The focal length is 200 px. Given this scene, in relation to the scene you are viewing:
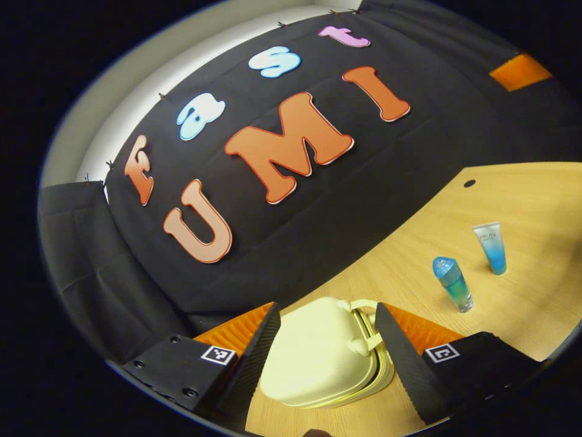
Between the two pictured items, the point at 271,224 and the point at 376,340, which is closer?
the point at 376,340

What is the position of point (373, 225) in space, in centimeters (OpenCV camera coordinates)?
(31.0, 3.0, 68.2)

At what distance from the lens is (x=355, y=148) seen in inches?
24.22

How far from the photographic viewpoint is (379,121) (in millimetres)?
578

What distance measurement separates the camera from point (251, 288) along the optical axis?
775mm

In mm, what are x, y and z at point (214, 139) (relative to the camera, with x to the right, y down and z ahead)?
(-303, -334, 647)

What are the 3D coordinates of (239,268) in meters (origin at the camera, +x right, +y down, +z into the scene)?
(-0.217, 0.229, 0.756)

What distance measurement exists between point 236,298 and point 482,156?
4.255 ft

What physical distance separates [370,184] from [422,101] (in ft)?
1.65

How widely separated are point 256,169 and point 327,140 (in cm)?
27.0

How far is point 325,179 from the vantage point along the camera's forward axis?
65.1 centimetres

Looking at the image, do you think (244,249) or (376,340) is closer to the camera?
(376,340)

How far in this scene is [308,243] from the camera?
71.4cm

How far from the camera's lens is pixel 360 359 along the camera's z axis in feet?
0.69

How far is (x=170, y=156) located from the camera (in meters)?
0.68

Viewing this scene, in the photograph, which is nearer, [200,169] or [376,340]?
[376,340]

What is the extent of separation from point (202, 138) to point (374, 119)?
2.163ft

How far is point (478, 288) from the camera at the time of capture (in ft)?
0.73

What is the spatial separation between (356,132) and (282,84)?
0.36 m

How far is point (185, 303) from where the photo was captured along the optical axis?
811 millimetres

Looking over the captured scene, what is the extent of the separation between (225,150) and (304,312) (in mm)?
640
